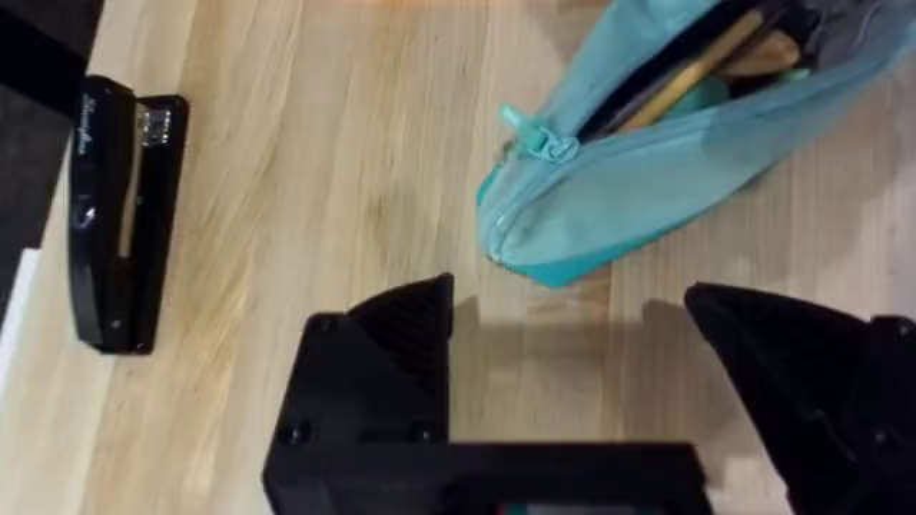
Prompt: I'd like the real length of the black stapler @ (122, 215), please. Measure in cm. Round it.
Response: 17cm

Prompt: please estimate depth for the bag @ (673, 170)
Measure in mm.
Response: 240mm

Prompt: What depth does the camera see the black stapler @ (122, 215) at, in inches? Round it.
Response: 13in

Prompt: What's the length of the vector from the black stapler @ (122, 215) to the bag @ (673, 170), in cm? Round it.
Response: 33cm

